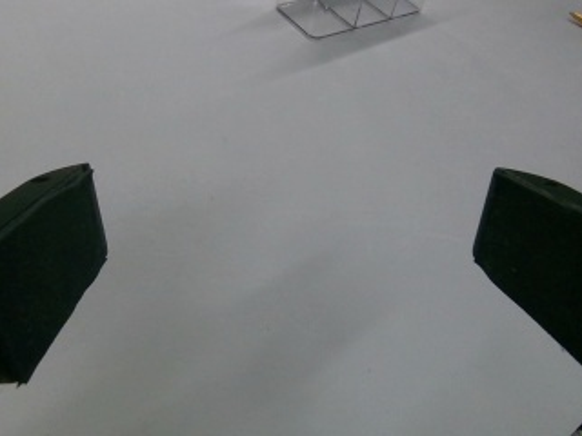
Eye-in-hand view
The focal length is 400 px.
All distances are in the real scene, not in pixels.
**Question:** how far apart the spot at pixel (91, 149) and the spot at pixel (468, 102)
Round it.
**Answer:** 26 cm

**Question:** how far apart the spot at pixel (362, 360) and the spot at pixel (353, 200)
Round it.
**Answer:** 9 cm

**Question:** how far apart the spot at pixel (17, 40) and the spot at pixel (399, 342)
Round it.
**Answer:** 31 cm

